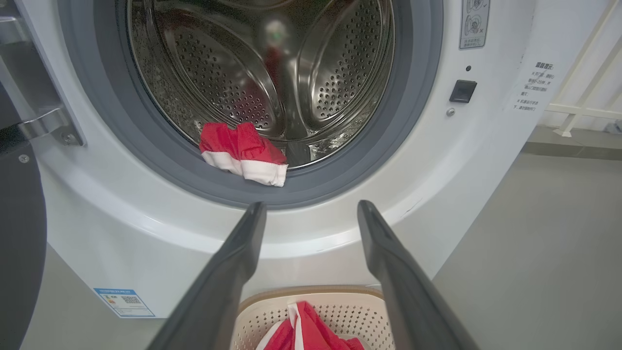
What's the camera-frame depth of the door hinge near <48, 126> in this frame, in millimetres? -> around 204 mm
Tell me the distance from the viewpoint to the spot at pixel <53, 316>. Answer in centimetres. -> around 43.7 cm
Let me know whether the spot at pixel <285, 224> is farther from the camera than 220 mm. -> yes
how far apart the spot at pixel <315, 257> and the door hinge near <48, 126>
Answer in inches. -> around 13.2 in
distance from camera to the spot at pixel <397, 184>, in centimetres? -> around 30.2 cm
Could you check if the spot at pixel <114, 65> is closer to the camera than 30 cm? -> yes
